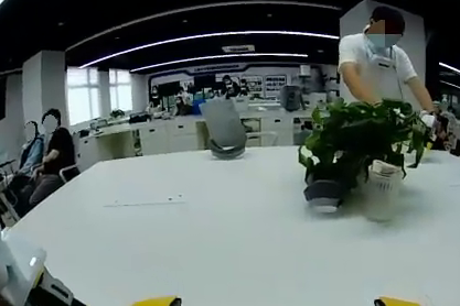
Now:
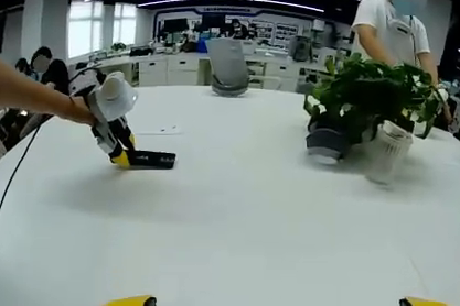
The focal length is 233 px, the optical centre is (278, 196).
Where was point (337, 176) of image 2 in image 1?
[338, 222]
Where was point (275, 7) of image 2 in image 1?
[261, 59]
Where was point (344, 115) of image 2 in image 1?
[337, 162]
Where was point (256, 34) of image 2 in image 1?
[247, 89]
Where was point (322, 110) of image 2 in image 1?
[316, 161]
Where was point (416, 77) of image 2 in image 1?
[397, 110]
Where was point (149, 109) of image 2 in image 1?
[154, 180]
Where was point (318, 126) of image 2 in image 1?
[314, 177]
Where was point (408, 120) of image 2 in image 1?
[398, 154]
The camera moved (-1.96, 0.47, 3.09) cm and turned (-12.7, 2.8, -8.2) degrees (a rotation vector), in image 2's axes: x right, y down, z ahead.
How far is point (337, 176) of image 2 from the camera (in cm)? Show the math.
In image 1: (338, 222)
Lens distortion: small
Corrected for the turn = (338, 222) rotated by (12.7, -2.8, 8.2) degrees = (325, 178)
Parallax in x = 325 - 337 = -12 px
Pixels from centre = 325 - 278 = 47 px
Depth = (focal length * move right - pixels from centre * move ahead) / parallax = (233 * (-1.96) - 47 * 3.09) / (-12) = (-456.68 - 145.23) / (-12) = -601.91 / (-12) = 50.2 cm
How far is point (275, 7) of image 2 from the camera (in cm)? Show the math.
In image 1: (261, 59)
Lens distortion: too large to triangulate
Depth ≈ 379.4 cm
